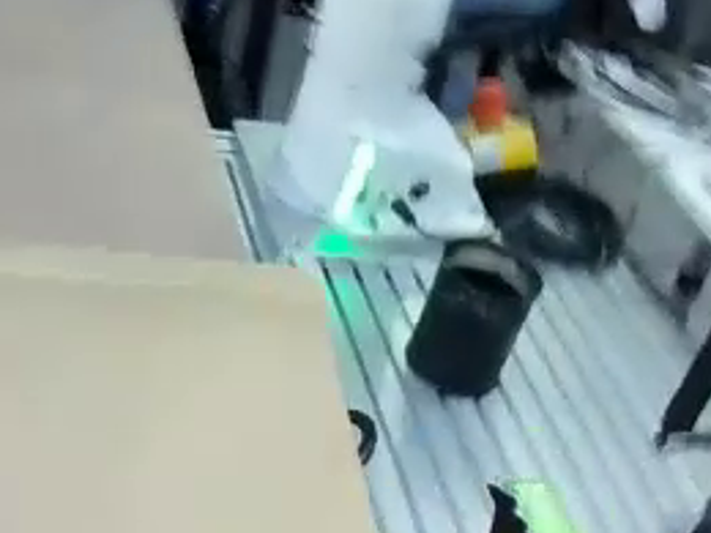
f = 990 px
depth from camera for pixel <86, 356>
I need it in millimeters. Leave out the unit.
296

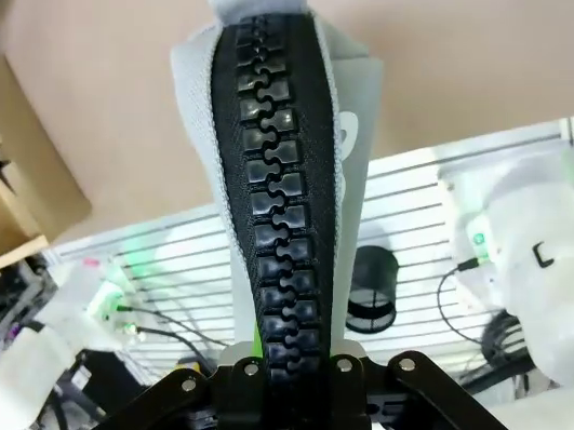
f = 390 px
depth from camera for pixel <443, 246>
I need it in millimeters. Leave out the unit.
529

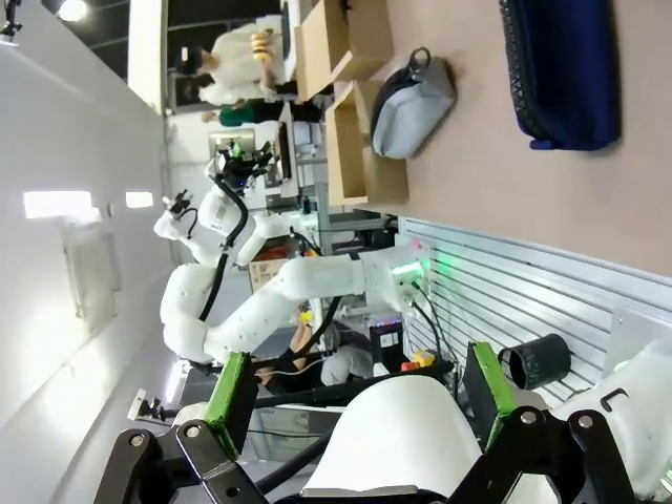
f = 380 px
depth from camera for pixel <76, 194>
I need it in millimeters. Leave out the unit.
2535

